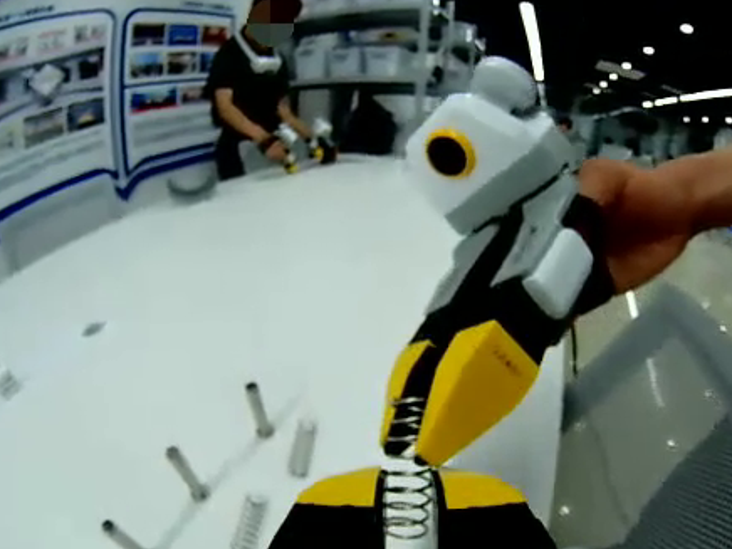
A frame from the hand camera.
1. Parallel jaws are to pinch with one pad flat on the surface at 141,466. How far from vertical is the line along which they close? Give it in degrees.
0
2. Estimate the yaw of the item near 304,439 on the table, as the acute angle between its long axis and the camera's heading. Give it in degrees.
4
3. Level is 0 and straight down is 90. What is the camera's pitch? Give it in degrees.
27
